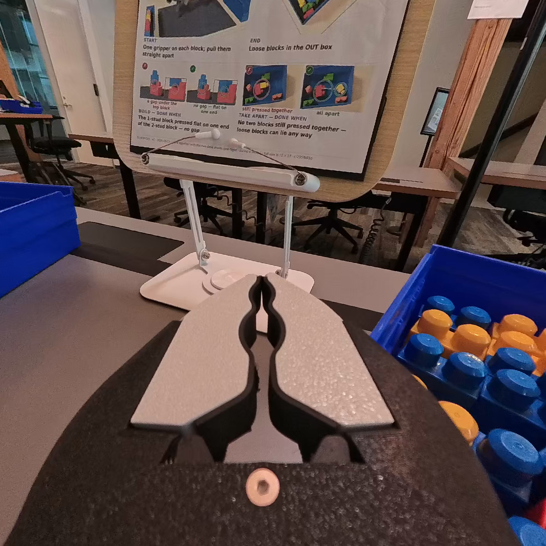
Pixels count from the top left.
depth excess of the grey table near 24,357 over the surface at 202,412: 19.9 cm
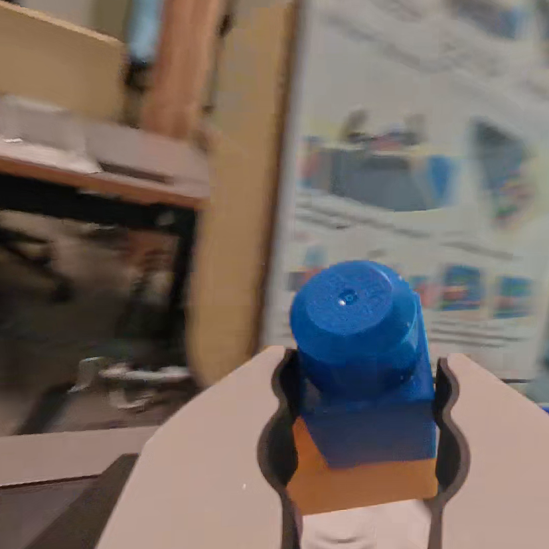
depth excess of the orange-yellow block near 353,484 over the blue block near 364,360: 4.7 cm
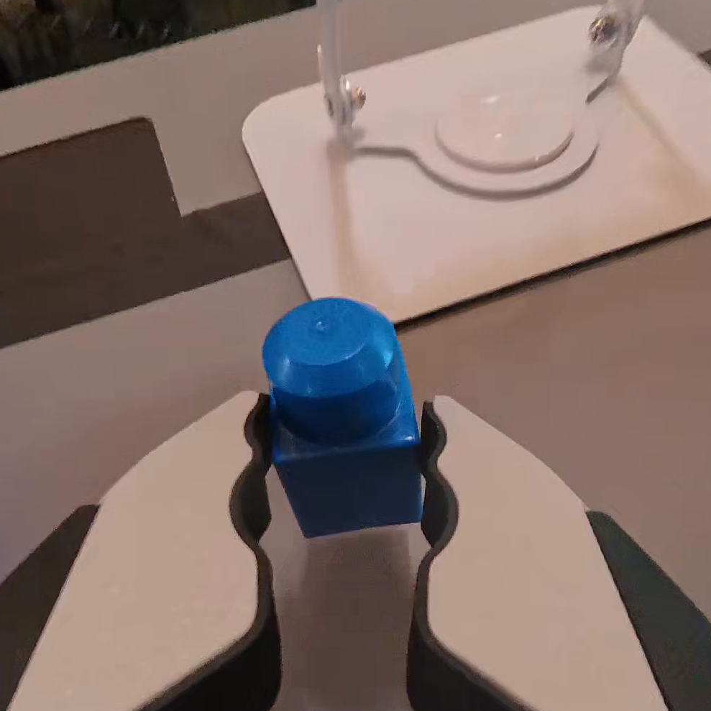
depth excess of the blue block near 345,452 over the surface at 576,612: 5.0 cm
